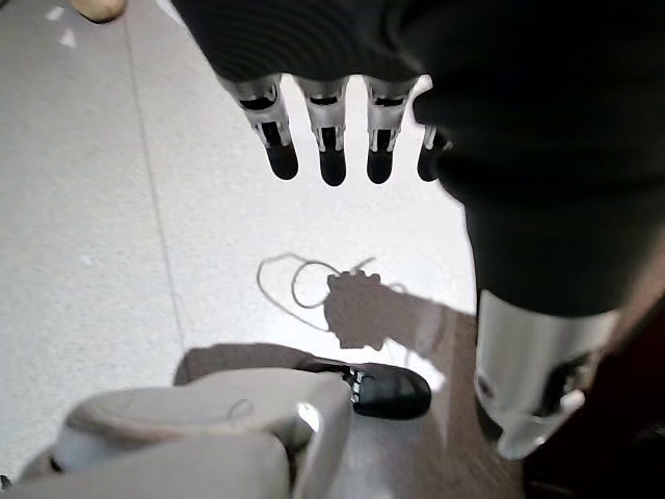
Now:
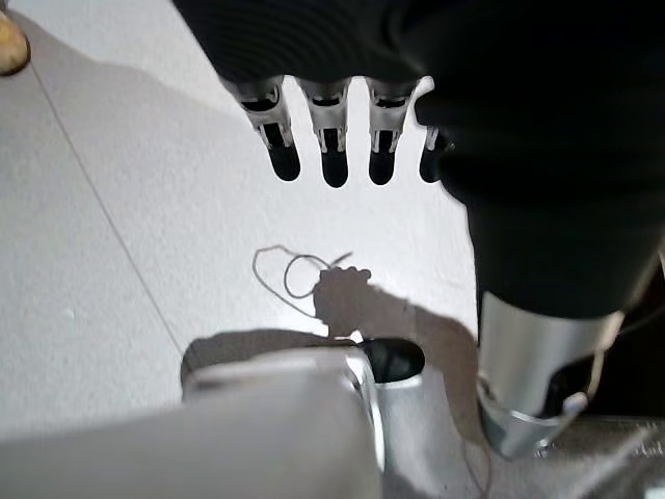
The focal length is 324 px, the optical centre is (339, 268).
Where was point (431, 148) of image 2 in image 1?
on the gripper
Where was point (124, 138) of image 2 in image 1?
[187, 103]
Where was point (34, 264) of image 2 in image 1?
[69, 203]
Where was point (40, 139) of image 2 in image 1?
[110, 87]
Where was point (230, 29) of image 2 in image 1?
on the gripper
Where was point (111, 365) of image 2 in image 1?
[109, 321]
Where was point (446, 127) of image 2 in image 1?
on the gripper
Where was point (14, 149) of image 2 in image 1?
[84, 90]
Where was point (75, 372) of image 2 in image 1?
[73, 318]
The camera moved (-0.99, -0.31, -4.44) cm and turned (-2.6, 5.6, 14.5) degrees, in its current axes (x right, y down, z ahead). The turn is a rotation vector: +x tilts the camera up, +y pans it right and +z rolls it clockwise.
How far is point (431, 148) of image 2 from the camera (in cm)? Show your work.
Match in image 1: it moves with the camera, so can't triangulate
Estimated depth ≈ 13.8 cm
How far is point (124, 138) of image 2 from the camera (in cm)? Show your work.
Match in image 1: (187, 103)
Lens distortion: small
Without the rotation = (187, 103) rotated by (2.6, -5.6, -14.5) degrees = (100, 125)
Disparity in x = 100 − 124 = -24 px
Pixels from centre = 100 − 339 = -239 px
Depth = (focal length × move right − pixels from centre × move ahead) ÷ disparity = (324 × (-0.99) − (-239) × (-4.44)) ÷ (-24) = (-320.76 − 1061.16) ÷ (-24) = -1381.92 ÷ (-24) = 57.6 cm
